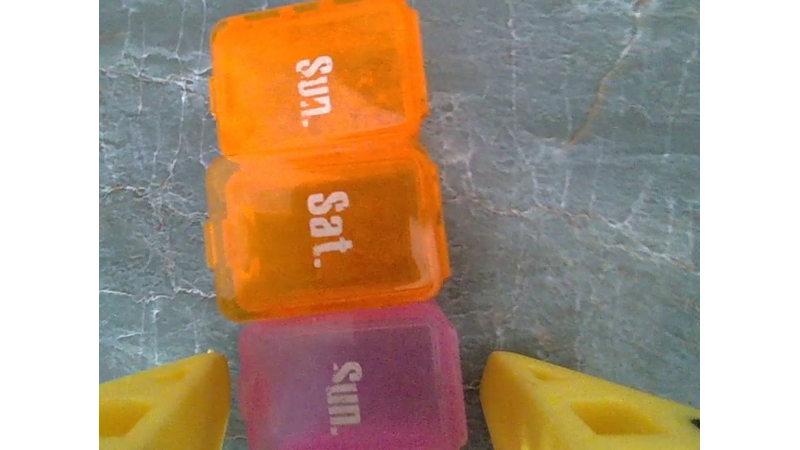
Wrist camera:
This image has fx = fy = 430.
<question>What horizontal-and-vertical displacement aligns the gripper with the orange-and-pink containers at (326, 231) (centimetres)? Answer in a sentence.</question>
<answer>Before approaching the orange-and-pink containers at (326, 231), the arm must first move 0.6 centimeters to the left and 3.7 centimeters up.</answer>
